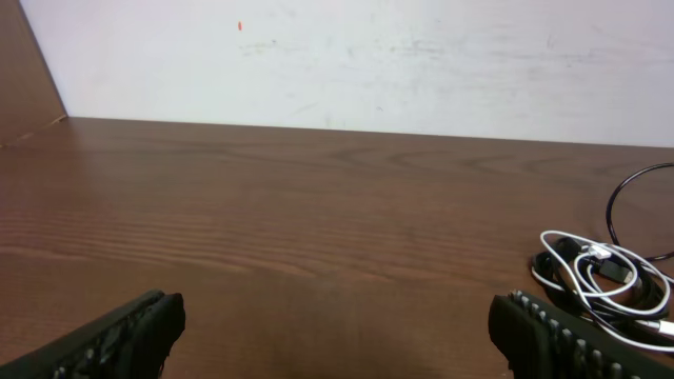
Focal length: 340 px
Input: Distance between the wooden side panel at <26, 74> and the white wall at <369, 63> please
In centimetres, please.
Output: 56.5 centimetres
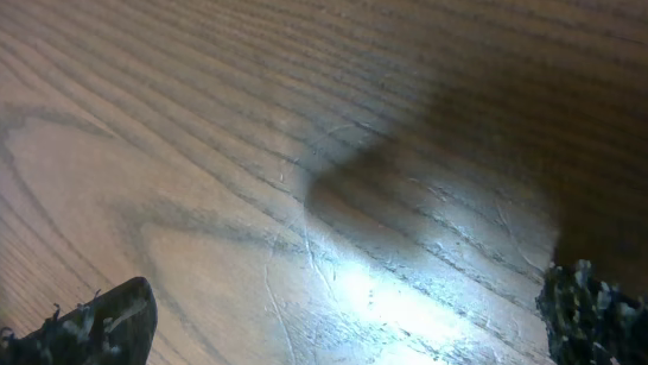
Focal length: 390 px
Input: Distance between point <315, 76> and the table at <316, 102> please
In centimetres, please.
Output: 0.8 centimetres
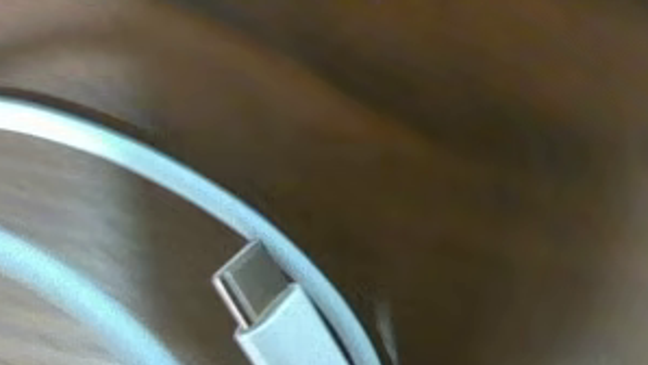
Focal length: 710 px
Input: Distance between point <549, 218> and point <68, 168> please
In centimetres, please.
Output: 5.5 centimetres
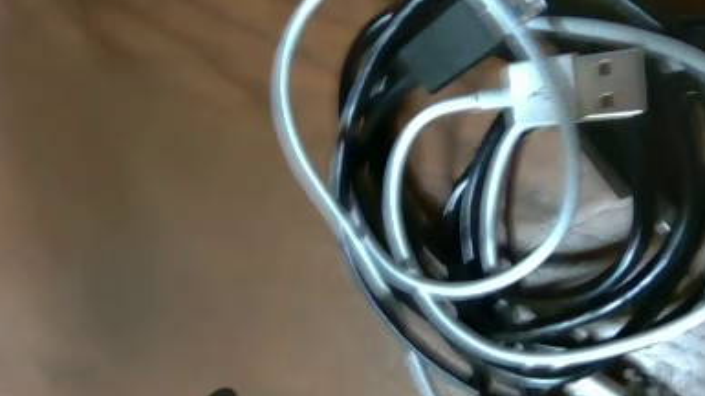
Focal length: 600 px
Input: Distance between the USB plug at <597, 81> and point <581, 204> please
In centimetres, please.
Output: 4.0 centimetres
